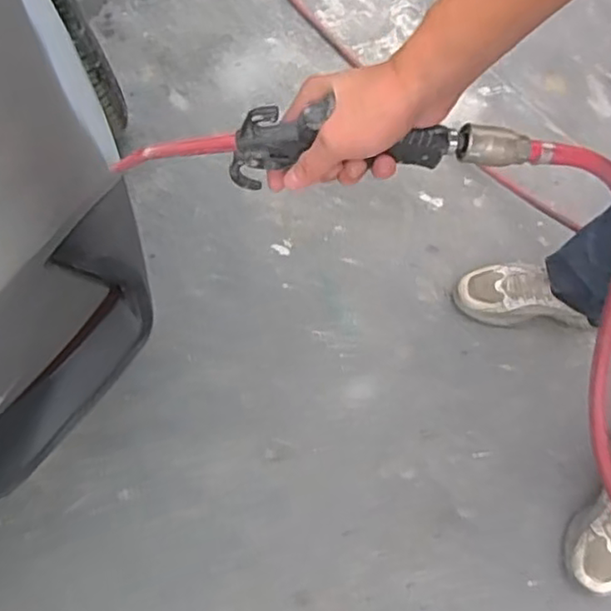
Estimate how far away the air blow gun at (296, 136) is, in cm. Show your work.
Edges: (116, 170), (522, 134)
Physical size ≈ 28.7 cm
Size in the image = √((522 - 116)² + (170 - 134)²) = 408 px
Focal length ≈ 650 px
Depth = focal length · physical size / size in the image = 650 · 28.7 / 408 = 45.7 cm
